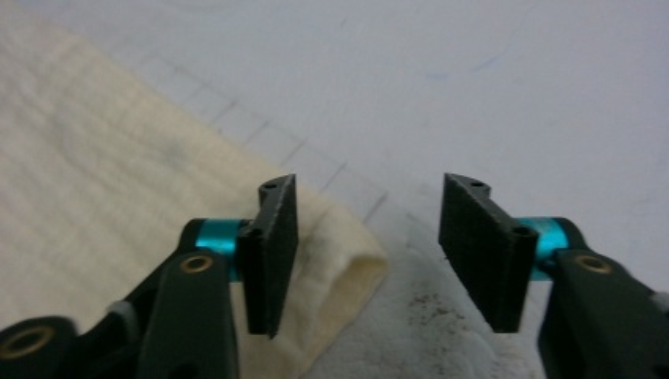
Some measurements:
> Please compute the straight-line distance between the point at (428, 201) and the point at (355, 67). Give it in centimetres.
7.5
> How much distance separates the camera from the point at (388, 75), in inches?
6.1
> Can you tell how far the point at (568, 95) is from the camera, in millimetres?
145
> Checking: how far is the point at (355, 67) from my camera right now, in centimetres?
15.9
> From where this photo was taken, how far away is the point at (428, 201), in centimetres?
12.2
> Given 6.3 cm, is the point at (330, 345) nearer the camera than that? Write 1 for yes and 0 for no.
0
